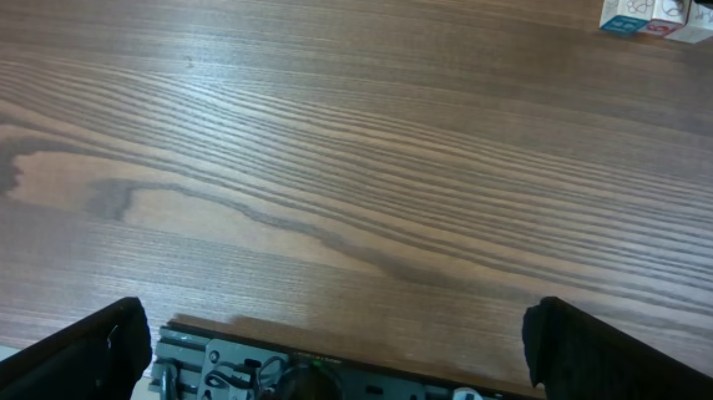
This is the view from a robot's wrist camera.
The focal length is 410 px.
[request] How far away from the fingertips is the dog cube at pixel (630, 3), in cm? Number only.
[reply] 41.1
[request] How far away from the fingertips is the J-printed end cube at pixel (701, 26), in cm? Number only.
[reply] 43.8
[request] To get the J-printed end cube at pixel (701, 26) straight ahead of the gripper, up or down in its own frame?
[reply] up
